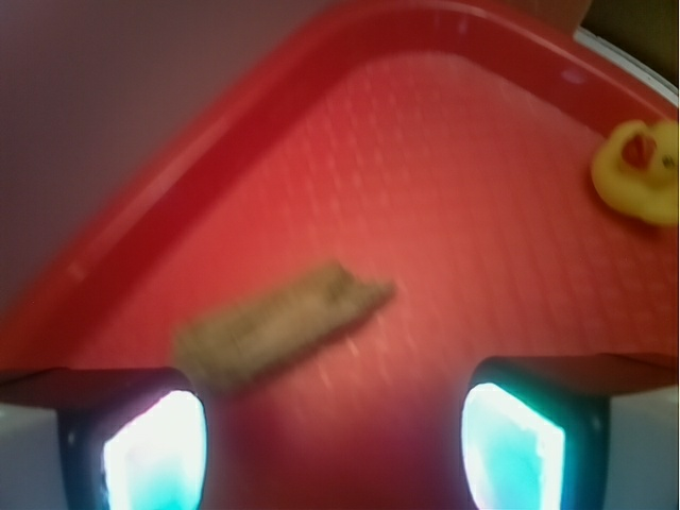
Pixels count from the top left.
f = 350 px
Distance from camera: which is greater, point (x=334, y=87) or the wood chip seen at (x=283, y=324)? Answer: point (x=334, y=87)
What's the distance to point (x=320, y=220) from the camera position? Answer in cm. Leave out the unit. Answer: 11.4
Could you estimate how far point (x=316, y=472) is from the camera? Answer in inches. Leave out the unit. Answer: 3.6
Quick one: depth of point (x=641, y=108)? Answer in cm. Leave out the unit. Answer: 10.2
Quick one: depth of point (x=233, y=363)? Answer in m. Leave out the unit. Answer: 0.094
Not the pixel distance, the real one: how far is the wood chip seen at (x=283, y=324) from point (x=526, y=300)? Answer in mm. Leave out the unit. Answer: 71
